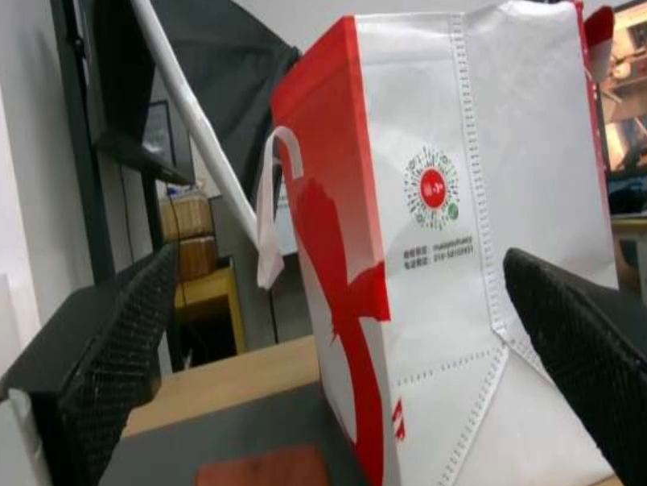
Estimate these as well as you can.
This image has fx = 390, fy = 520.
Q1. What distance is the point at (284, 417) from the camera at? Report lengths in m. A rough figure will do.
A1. 0.52 meters.

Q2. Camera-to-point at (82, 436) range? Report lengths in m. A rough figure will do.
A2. 0.07 meters.

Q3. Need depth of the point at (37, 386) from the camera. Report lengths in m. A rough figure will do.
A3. 0.07 meters.

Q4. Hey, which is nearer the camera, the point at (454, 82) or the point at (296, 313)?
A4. The point at (454, 82).

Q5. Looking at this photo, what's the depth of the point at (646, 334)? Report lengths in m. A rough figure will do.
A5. 0.08 meters.

